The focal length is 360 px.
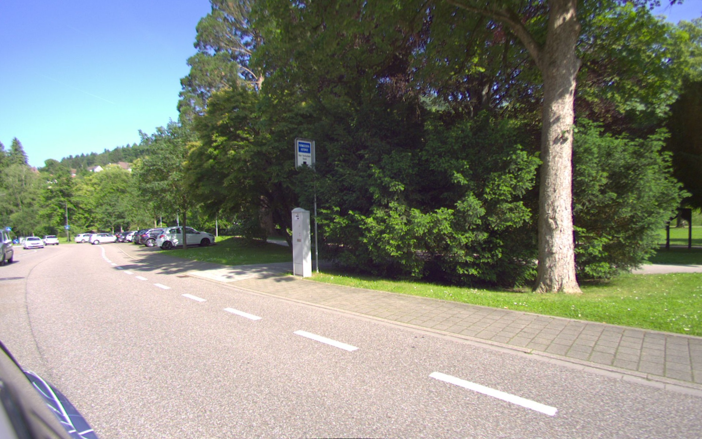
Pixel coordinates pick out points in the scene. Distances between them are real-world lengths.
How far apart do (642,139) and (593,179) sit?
3.46 ft

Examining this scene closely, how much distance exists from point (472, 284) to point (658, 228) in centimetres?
375

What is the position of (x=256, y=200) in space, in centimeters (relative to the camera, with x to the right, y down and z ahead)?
(-509, -99, 2082)

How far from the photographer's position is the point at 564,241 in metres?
6.92

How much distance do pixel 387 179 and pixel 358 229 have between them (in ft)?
6.20

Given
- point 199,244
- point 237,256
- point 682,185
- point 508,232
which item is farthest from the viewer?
point 199,244

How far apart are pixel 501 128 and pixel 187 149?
17031mm

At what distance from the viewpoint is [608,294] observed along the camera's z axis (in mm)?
6797

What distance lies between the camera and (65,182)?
222ft

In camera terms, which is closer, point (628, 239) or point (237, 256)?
point (628, 239)

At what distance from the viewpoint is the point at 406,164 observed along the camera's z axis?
802 cm

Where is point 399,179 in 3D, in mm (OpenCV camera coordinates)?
(1203, -837, 8093)

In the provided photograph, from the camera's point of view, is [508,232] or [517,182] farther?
[508,232]

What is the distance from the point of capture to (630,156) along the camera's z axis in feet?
24.2

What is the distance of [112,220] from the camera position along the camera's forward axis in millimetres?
55961

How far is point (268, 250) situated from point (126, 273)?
1003 centimetres

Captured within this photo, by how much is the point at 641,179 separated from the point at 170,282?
1105 centimetres

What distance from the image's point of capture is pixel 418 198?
8729 millimetres

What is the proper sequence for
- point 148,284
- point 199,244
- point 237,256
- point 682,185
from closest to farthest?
1. point 682,185
2. point 148,284
3. point 237,256
4. point 199,244

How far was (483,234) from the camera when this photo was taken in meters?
7.72

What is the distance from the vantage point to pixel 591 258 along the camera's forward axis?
26.4ft

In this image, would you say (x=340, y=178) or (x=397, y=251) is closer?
(x=397, y=251)

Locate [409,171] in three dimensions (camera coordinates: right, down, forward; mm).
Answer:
(1388, -991, 7896)
